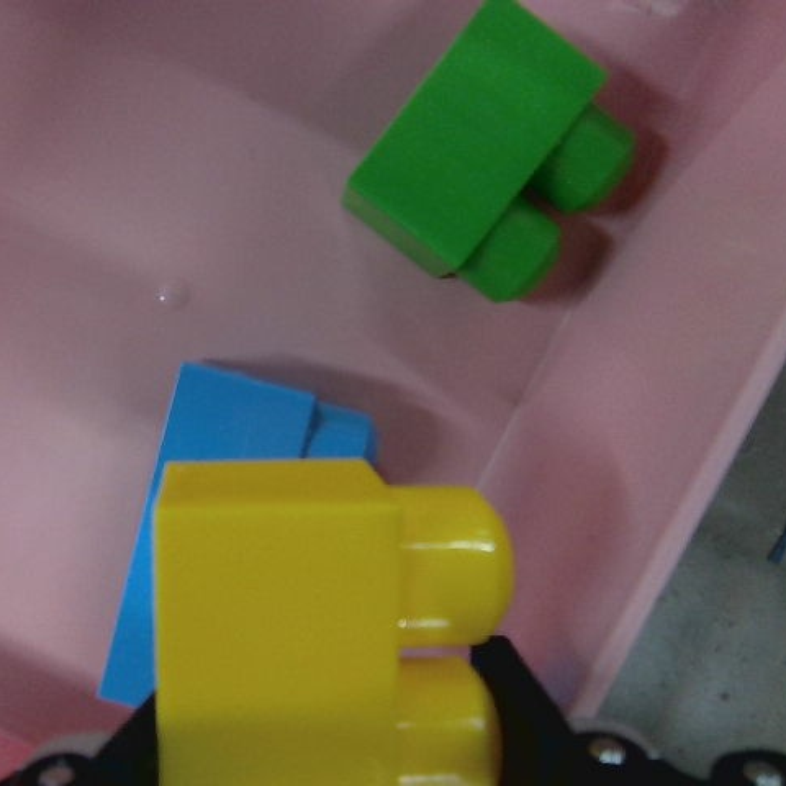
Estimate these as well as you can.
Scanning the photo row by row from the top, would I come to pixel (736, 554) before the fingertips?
yes
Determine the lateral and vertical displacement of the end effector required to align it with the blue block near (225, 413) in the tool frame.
left by 3 centimeters, up by 5 centimeters
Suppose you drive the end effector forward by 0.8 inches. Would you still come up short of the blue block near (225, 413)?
yes
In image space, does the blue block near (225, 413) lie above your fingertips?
yes
